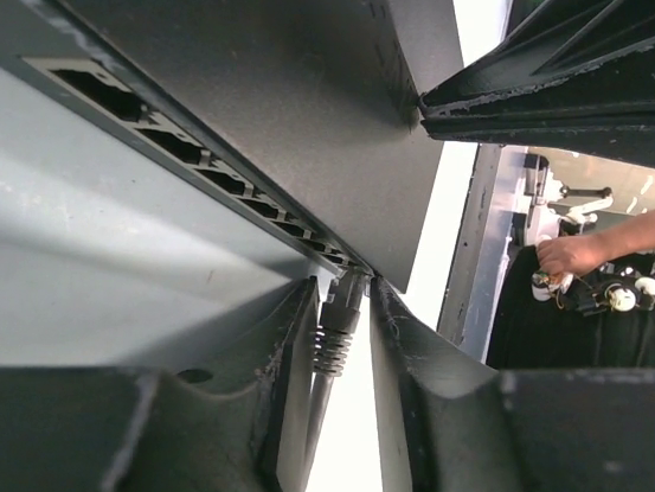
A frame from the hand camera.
### From where this photo was taken, how far away is the spot at (13, 314)?
7.3 cm from the camera.

### Could you check which is nearer to the camera, the spot at (492, 308) or the spot at (418, 443)?
The spot at (418, 443) sits closer.

### Seen from the camera, which is farther off, the spot at (539, 27) or the spot at (21, 275)?
My answer is the spot at (539, 27).

